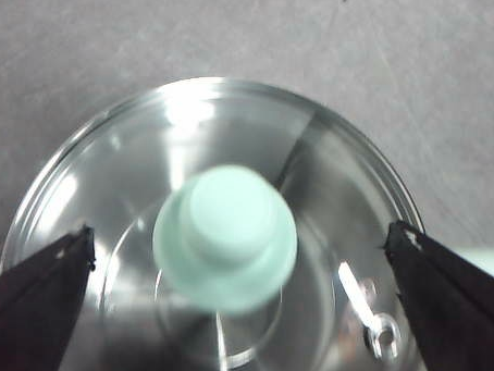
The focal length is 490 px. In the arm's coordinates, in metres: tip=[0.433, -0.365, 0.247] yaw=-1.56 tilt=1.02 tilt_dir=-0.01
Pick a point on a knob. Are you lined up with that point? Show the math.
Knob: at (224, 233)
Going straight down, the gripper lands at: (242, 297)
Offset right in the image ≈ -0.006 m
Offset up in the image ≈ 0.012 m
Image right, in the arm's axes = (cos(yaw), sin(yaw)) = (cos(-1.56), sin(-1.56)) = (0.011, -1.000)
Image up, in the arm's axes = (-sin(yaw), cos(yaw)) = (1.000, 0.011)
Move = offset right × image right + offset up × image up = -0.006 × (0.011, -1.000) + 0.012 × (1.000, 0.011) = (0.012, 0.006) m
Target = tip + move = (0.433, -0.365) + (0.012, 0.006) = (0.445, -0.359) m
Length of the move = √(0.012² + 0.006²) = 0.013 m
Lined up (within 0.02 m)? 0.013 < 0.02, so yes
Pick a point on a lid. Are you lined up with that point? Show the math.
Lid: at (125, 174)
Going straight down, the gripper lands at: (242, 297)
Offset right in the image ≈ -0.049 m
Offset up in the image ≈ 0.062 m
Image right, in the arm's axes = (cos(yaw), sin(yaw)) = (cos(-1.56), sin(-1.56)) = (0.011, -1.000)
Image up, in the arm's axes = (-sin(yaw), cos(yaw)) = (1.000, 0.011)
Move = offset right × image right + offset up × image up = -0.049 × (0.011, -1.000) + 0.062 × (1.000, 0.011) = (0.061, 0.050) m
Target = tip + move = (0.433, -0.365) + (0.061, 0.050) = (0.494, -0.315) m
Length of the move = √(0.061² + 0.050²) = 0.079 m
Lined up (within 0.02 m)? 0.079 ≥ 0.02, so no
